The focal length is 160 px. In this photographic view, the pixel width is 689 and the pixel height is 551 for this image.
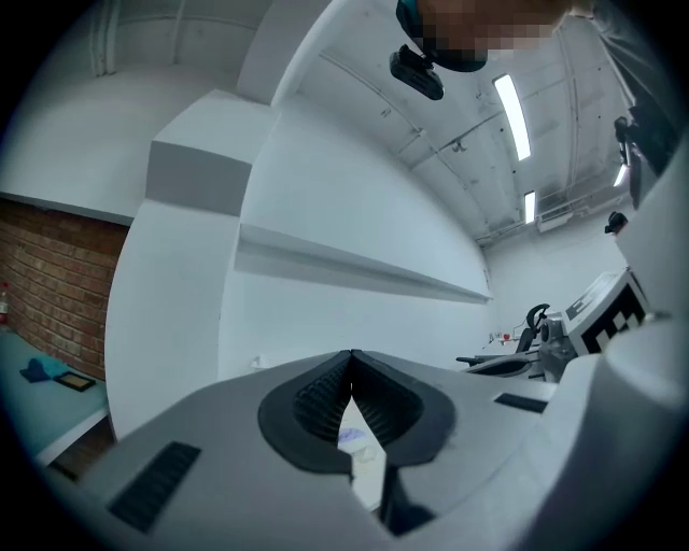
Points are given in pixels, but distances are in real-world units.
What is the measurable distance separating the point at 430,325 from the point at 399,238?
0.894 metres

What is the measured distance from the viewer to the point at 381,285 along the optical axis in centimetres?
115.7

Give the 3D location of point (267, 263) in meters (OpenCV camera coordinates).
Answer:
(-0.379, -0.055, 0.735)

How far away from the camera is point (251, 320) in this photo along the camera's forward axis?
0.630 m

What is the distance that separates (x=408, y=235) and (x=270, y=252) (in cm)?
106.9

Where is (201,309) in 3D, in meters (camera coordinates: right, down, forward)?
(-0.440, 0.106, 0.394)

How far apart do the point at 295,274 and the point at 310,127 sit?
1121mm

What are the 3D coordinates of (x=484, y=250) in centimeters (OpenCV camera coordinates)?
(401.7, -71.1, 385.6)

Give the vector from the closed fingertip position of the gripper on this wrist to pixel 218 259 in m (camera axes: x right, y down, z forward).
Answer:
(-0.435, -0.103, 0.348)

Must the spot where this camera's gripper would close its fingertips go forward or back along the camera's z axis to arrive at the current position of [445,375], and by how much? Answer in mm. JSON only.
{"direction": "back", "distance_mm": 40}

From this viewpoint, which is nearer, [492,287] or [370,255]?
[370,255]

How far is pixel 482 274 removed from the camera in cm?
306.5

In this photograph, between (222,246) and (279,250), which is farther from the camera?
(279,250)

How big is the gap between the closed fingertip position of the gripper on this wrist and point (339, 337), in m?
0.798

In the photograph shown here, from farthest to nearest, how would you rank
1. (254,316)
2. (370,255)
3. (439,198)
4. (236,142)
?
(439,198), (370,255), (254,316), (236,142)

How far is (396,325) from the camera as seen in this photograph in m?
1.143

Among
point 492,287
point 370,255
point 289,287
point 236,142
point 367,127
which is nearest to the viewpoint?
point 236,142

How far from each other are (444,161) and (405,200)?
1146 mm

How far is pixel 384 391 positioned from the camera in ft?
0.251

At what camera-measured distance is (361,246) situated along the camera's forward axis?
0.912m

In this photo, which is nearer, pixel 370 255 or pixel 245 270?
pixel 245 270

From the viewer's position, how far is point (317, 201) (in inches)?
31.75

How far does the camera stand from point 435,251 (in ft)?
5.153

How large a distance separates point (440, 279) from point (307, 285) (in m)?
1.300

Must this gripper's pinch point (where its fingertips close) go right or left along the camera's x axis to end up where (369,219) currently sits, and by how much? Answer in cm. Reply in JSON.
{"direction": "right", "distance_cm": 14.6}

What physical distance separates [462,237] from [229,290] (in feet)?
11.203

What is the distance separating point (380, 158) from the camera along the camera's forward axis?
145.7 centimetres
